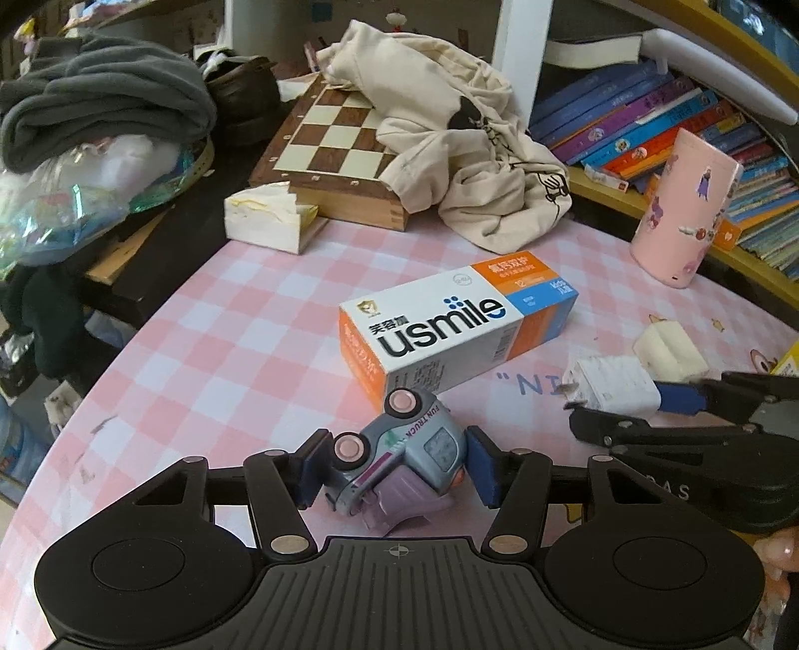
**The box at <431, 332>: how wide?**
2.5in

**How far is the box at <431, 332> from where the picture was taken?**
7.4in

